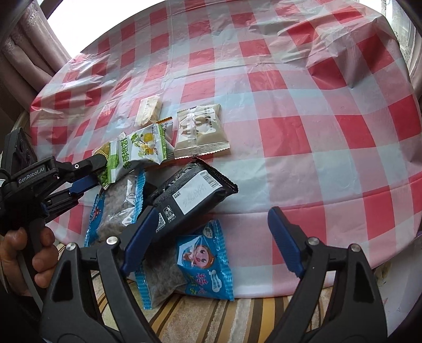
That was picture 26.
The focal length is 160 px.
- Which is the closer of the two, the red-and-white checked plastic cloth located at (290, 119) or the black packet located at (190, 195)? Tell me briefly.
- The black packet is closer to the camera.
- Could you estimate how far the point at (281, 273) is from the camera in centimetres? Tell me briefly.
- Roughly 11.3 centimeters from the viewpoint.
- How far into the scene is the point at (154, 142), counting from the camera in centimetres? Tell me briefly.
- I'd estimate 17.3 centimeters.
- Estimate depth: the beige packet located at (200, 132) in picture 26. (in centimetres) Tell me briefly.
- That's 18.8 centimeters.
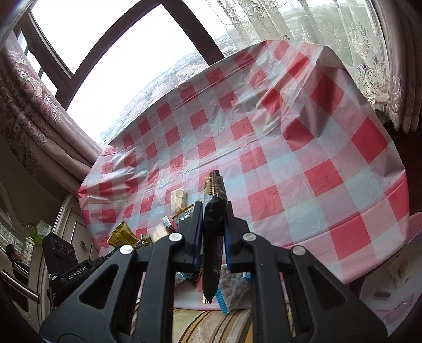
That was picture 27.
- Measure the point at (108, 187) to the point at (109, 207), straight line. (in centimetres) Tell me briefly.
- They're about 7.8 centimeters apart.
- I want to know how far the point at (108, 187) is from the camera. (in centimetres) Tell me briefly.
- Roughly 52.6 centimeters from the viewpoint.
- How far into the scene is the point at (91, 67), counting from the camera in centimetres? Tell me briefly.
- It's about 54.8 centimeters away.
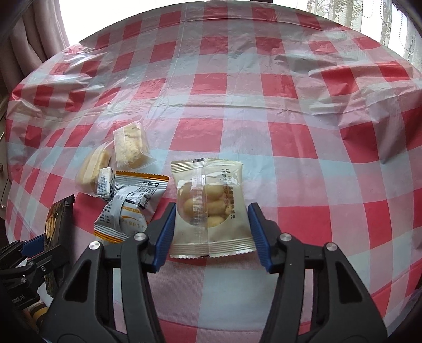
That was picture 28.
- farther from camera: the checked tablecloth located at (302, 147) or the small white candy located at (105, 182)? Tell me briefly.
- The more distant is the checked tablecloth.
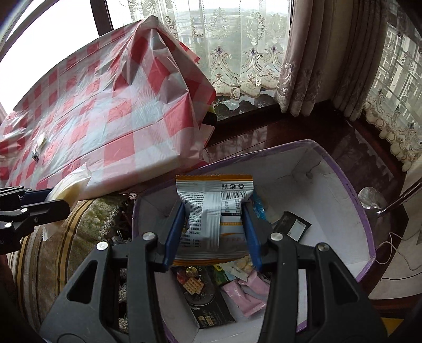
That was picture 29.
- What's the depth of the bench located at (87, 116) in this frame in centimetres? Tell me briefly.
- I'd estimate 28.9 centimeters.
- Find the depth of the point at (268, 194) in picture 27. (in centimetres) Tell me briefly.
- Depth: 27.1 centimeters.
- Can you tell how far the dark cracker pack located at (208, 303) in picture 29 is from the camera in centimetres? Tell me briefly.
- Maybe 18.5 centimeters.
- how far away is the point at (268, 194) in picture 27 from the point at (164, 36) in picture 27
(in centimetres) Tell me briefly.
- Close to 75.5 centimeters.
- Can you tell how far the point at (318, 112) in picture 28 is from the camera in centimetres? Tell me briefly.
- The camera is 19.4 centimeters from the point at (318, 112) in picture 28.
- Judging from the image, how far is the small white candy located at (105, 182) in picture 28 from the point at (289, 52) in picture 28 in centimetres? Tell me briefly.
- Estimated: 35.4 centimeters.
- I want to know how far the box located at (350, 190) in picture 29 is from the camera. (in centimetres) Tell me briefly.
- 18.5 centimeters, roughly.
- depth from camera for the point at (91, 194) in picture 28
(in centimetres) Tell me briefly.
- Maybe 13.0 centimeters.
